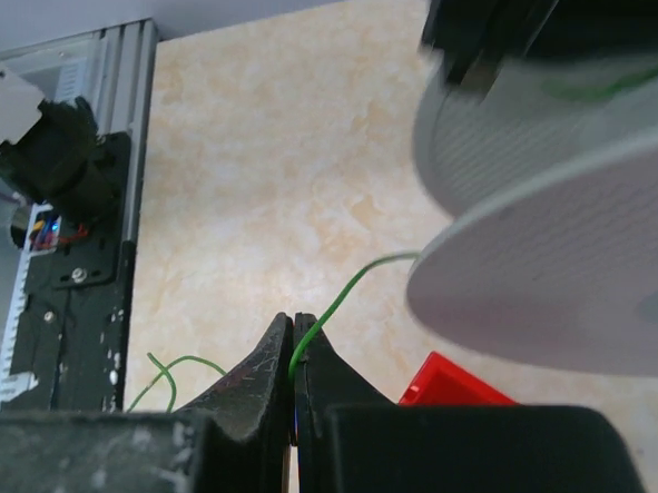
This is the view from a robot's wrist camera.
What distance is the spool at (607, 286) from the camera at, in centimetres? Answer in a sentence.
The camera sees the spool at (607, 286) at a depth of 13.7cm.

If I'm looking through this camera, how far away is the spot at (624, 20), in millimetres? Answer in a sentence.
The spot at (624, 20) sits 119mm from the camera.

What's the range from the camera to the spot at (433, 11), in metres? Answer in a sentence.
The camera is separated from the spot at (433, 11) by 0.100m.

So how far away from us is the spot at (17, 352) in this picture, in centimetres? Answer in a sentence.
The spot at (17, 352) lies at roughly 45.7cm from the camera.

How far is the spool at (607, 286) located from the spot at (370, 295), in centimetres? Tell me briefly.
Straight-line distance, the spool at (607, 286) to the spot at (370, 295): 30.8cm.

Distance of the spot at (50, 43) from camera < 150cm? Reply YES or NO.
YES

